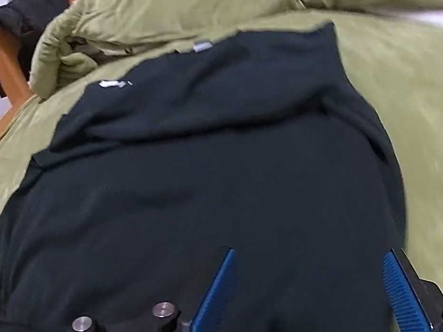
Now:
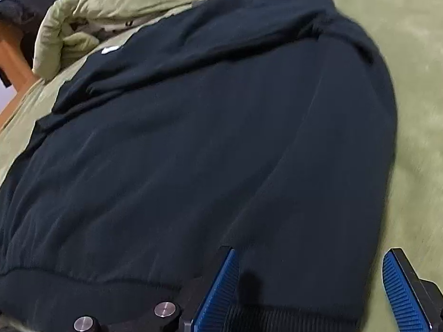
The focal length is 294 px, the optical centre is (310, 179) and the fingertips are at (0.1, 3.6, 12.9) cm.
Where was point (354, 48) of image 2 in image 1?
[365, 138]
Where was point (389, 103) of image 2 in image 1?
[398, 209]
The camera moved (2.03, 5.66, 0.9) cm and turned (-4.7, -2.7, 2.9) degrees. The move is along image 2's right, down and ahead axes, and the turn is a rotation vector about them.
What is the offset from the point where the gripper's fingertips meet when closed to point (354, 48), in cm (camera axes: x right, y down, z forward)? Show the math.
In image 1: (365, 138)
Lens distortion: too large to triangulate
Estimated depth ~ 21.9 cm
Right of the camera ~ 3.6 cm
Down from the camera ~ -10.6 cm
From the fingertips = (right, down, depth) - fingertips = (3.6, -10.6, 21.9) - (0.1, 3.6, 12.9) = (3.5, -14.2, 9.0) cm
If I closed now, would that point be between the fingertips? no
